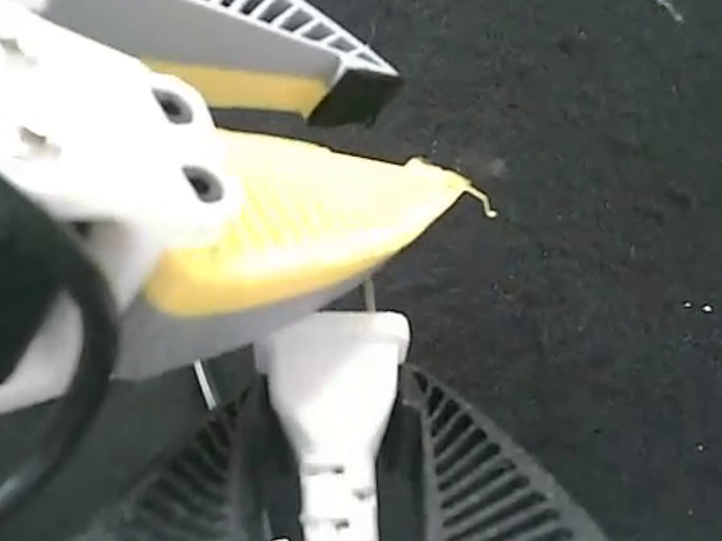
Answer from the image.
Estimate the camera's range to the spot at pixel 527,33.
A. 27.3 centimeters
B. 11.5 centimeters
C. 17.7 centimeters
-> A. 27.3 centimeters
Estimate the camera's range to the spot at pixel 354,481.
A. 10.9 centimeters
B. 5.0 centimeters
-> A. 10.9 centimeters
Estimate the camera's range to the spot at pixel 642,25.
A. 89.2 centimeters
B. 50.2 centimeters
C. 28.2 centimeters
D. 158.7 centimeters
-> C. 28.2 centimeters
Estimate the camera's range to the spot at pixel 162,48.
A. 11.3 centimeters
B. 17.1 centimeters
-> A. 11.3 centimeters
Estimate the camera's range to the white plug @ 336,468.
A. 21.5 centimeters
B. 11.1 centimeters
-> B. 11.1 centimeters
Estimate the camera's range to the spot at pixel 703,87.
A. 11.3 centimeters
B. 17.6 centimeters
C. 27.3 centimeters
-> C. 27.3 centimeters
